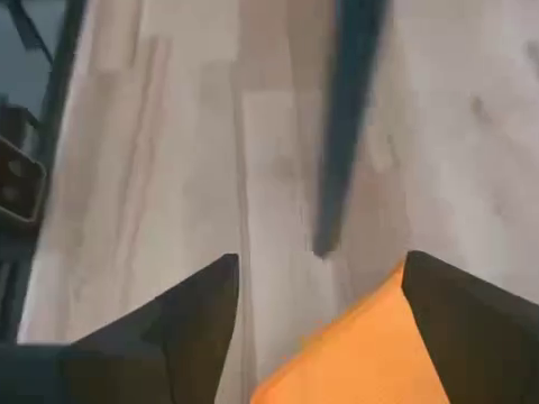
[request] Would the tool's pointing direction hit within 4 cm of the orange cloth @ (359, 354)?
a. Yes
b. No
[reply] b. No
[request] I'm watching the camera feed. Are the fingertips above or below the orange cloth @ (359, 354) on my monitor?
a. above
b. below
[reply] a. above
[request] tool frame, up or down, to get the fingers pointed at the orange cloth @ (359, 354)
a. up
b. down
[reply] b. down
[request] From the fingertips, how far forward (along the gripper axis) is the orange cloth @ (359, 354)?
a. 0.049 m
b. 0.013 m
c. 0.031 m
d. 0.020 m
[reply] a. 0.049 m
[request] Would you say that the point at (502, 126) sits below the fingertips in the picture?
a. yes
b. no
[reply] b. no
